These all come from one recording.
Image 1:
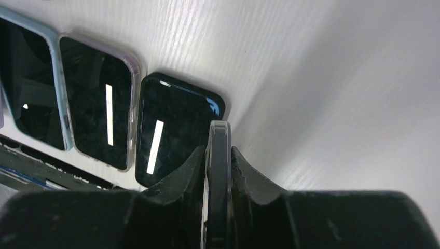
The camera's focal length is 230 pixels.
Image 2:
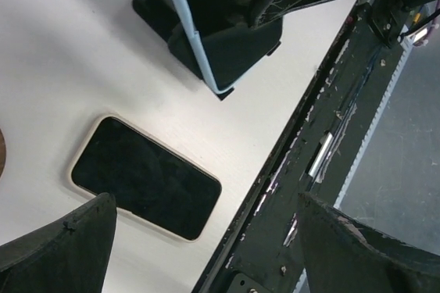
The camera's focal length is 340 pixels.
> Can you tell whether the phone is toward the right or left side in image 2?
left
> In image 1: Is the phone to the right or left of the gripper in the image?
left
